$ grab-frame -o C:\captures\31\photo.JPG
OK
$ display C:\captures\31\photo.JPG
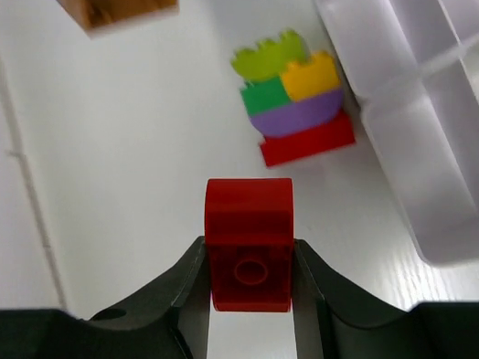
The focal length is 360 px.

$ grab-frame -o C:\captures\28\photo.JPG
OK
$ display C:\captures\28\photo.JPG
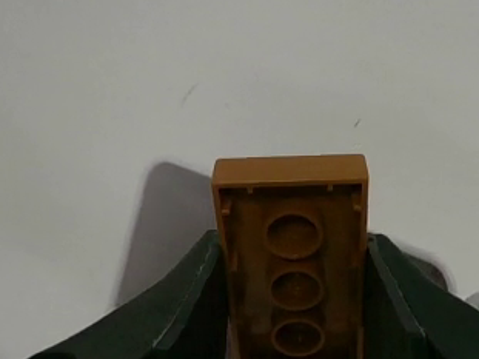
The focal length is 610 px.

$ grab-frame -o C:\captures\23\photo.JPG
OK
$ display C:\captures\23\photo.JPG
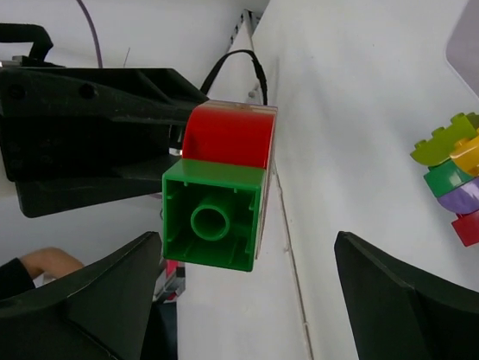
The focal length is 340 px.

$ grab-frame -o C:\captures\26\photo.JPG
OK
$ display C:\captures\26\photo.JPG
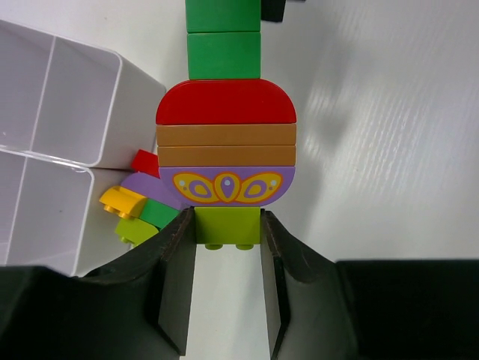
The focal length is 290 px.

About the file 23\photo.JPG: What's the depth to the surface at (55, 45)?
approx. 81.6 centimetres
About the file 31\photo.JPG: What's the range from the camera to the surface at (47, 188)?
approx. 36.1 centimetres
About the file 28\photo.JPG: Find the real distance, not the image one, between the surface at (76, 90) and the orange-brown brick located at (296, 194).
approx. 28.7 centimetres
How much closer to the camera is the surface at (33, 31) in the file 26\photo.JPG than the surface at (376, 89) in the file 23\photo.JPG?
13.0 centimetres
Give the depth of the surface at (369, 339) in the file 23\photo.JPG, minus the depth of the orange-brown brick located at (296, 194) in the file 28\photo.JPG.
-2.3 centimetres
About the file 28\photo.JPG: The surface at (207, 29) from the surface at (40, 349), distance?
approx. 20.1 centimetres
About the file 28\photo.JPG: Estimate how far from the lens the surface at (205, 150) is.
approx. 33.6 centimetres
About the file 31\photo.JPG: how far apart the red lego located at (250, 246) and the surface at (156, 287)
approx. 4.1 centimetres
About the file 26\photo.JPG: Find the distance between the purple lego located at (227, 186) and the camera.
approx. 13.6 centimetres
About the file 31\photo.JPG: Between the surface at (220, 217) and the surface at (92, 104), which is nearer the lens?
the surface at (220, 217)
